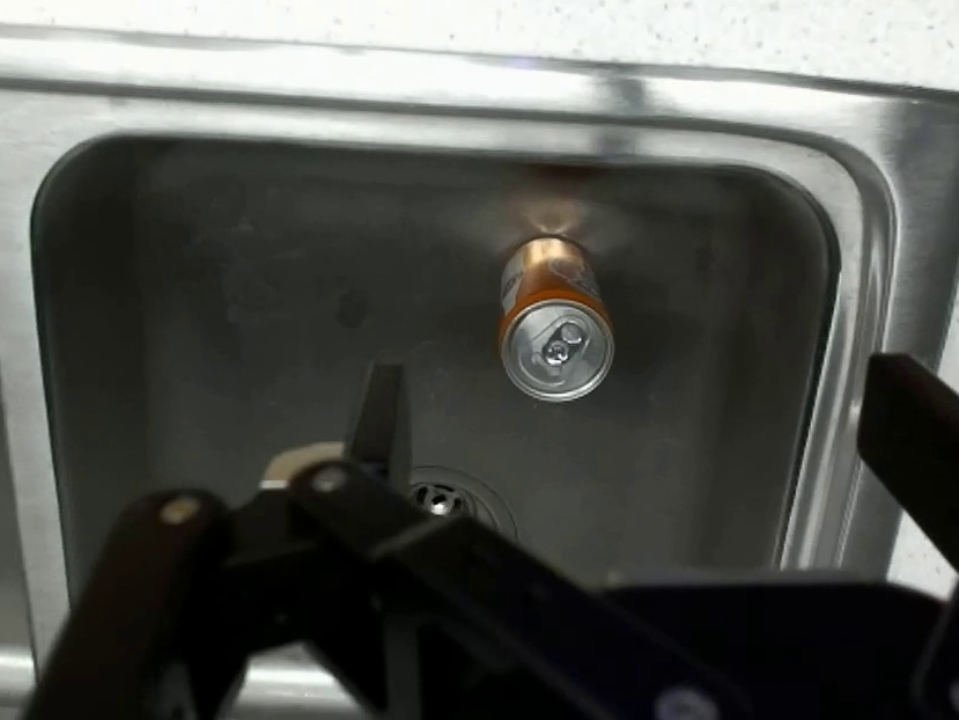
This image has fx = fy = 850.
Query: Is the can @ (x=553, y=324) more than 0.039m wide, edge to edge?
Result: yes
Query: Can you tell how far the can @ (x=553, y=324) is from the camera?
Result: 0.414m
